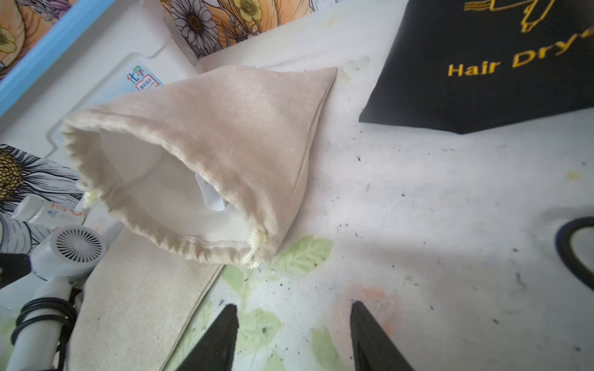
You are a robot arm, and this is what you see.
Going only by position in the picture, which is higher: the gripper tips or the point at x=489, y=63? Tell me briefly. In the picture, the point at x=489, y=63 appears higher than the gripper tips.
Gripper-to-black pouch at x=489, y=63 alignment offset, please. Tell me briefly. 6.1 inches right and 4.0 inches up, then it's aligned.
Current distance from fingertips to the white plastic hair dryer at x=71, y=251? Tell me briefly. Looks like 14.3 inches.
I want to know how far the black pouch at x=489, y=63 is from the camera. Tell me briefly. About 6.5 inches.
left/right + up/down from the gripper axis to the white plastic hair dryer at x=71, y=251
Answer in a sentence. The alignment correction needed for the white plastic hair dryer at x=71, y=251 in gripper coordinates is 12.2 inches left and 4.3 inches down.
